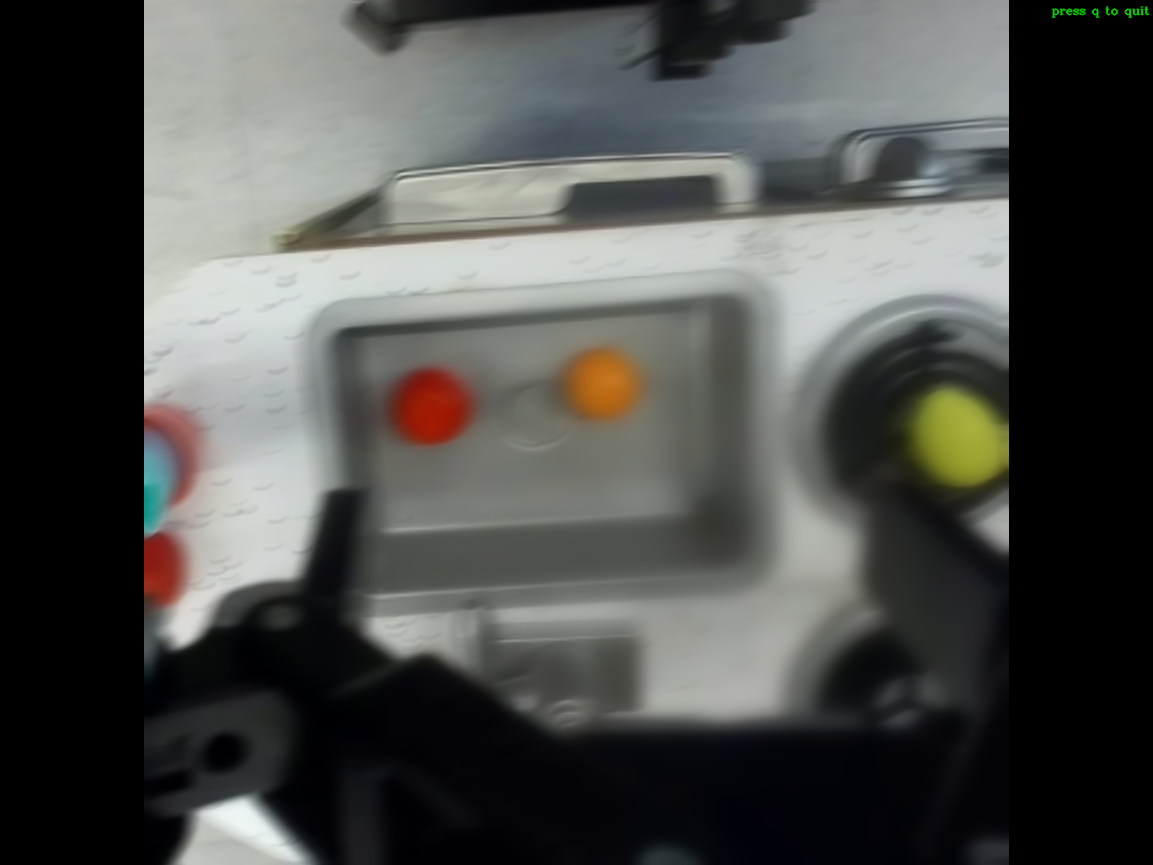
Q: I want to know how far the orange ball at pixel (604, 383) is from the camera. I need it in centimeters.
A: approx. 53.0 centimetres
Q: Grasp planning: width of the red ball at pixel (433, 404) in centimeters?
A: approx. 4.7 centimetres
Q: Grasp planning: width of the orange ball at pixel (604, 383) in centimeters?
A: approx. 4.3 centimetres
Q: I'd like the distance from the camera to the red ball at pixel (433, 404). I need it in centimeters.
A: approx. 53.5 centimetres
